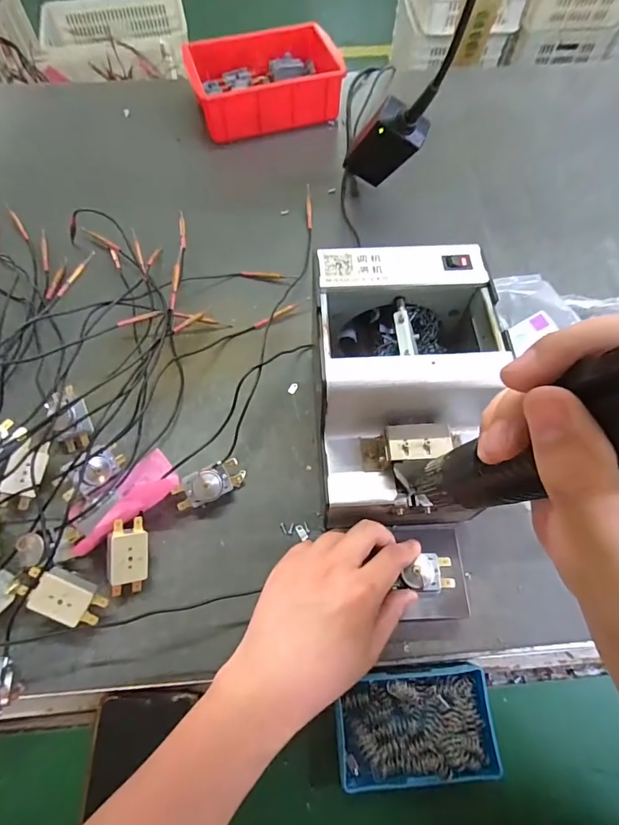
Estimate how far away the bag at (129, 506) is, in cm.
36.3
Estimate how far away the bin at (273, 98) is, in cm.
60.9
